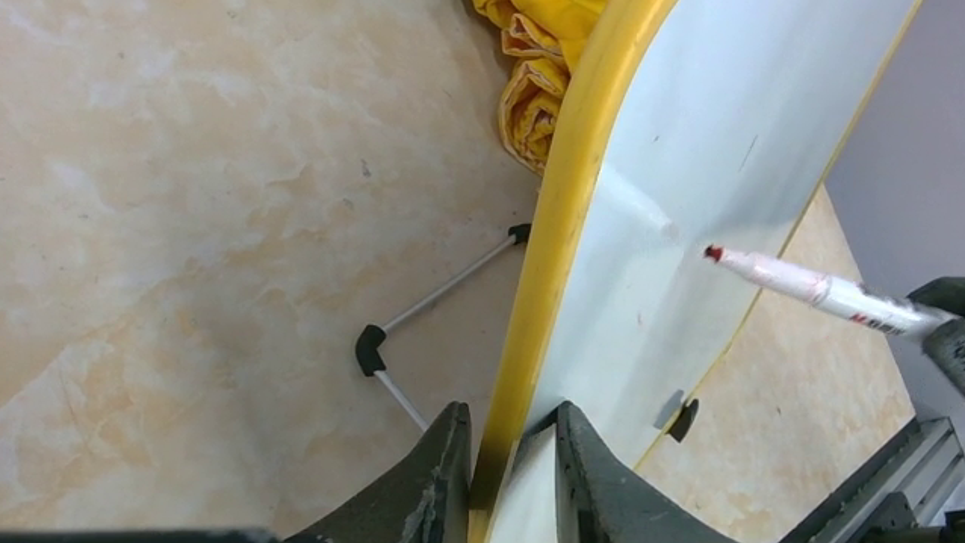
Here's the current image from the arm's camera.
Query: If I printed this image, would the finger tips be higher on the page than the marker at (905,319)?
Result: no
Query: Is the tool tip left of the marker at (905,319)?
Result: yes
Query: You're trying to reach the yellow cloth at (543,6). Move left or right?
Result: right
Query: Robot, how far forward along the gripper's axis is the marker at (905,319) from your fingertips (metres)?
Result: 0.032 metres
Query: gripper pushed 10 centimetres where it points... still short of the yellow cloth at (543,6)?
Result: yes
